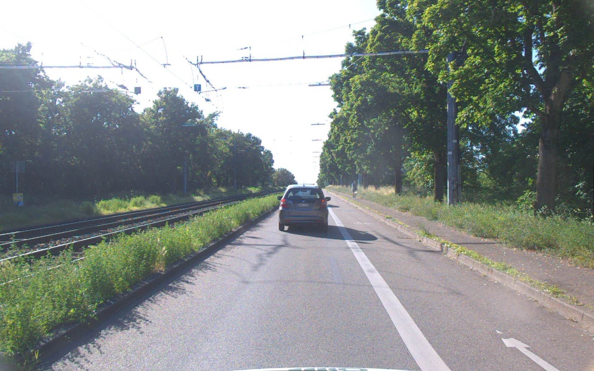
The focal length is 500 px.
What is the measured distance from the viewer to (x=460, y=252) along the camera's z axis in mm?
10960

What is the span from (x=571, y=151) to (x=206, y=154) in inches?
2048

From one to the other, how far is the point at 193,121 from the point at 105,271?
61.7 m

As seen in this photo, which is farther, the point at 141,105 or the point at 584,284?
the point at 141,105

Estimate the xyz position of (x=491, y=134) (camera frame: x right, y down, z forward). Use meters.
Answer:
(13.57, -3.28, 35.82)

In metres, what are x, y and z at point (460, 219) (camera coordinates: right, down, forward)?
(5.41, 1.19, 17.03)

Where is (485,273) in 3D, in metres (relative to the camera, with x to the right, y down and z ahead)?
(3.32, 1.57, 9.02)

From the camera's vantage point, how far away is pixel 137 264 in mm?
7685

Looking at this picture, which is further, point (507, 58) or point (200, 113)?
point (200, 113)

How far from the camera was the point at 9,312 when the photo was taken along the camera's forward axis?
13.9 ft

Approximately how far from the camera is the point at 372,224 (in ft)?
65.4

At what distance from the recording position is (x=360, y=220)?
2152 cm

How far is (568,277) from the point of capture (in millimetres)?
7739

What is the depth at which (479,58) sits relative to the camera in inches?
552

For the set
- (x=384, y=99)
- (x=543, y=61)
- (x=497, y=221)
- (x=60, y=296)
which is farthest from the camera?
(x=384, y=99)

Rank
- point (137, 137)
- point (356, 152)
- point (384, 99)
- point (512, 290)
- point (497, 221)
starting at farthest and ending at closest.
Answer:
point (137, 137)
point (356, 152)
point (384, 99)
point (497, 221)
point (512, 290)

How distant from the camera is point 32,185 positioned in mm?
50619

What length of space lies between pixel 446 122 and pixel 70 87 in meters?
45.1

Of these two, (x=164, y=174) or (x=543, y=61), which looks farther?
(x=164, y=174)

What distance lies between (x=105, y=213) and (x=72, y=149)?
2972 centimetres

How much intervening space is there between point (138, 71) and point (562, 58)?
18454 mm

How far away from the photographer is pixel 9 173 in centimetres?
4218

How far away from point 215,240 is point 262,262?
112 inches
